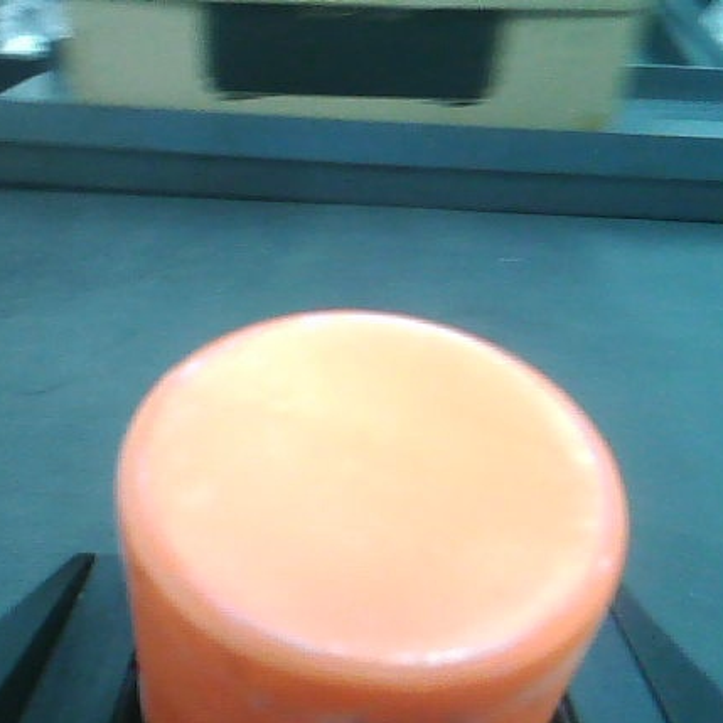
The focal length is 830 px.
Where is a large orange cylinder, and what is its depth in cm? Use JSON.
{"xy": [373, 514], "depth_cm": 7.9}
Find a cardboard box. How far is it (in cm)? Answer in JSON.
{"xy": [494, 63], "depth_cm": 69.6}
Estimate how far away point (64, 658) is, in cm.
8.9
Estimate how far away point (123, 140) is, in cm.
71.4
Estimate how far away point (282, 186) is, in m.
0.739
